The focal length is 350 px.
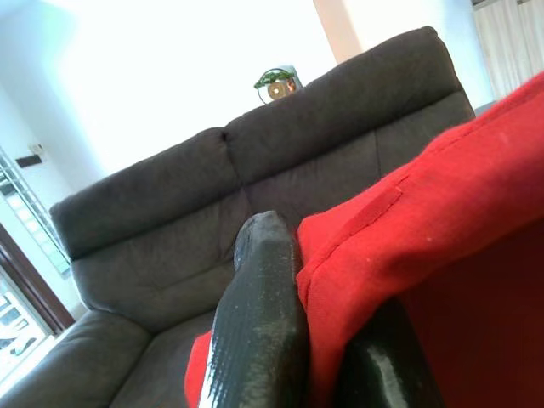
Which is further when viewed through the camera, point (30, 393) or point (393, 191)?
point (30, 393)

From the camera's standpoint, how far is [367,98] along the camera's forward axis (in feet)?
3.03

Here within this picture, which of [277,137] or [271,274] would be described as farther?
[277,137]

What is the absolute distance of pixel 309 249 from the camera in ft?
0.24

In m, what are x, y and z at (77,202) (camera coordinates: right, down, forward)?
(-0.627, 0.000, 1.098)

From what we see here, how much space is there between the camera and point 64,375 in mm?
871

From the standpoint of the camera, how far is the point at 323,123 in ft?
3.08

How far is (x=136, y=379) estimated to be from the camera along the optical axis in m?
0.88

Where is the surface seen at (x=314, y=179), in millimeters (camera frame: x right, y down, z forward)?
(115, -65, 973)

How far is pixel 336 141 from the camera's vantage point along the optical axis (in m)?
0.96

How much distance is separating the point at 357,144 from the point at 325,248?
0.94m

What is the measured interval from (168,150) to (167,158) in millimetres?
33

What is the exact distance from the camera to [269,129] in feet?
3.17

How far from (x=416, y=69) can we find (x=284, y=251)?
39.23 inches

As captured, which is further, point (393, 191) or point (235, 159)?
point (235, 159)

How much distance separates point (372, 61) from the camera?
0.93 meters

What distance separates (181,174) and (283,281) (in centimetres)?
100.1

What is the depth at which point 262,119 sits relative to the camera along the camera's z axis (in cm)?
98.1

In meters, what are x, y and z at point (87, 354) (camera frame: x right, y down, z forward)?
(-0.503, 0.410, 0.923)

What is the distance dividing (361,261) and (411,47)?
1.03m

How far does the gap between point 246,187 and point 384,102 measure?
454mm

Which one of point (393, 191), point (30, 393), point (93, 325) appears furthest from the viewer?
point (93, 325)

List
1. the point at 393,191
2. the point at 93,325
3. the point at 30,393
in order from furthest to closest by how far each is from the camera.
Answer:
the point at 93,325
the point at 30,393
the point at 393,191
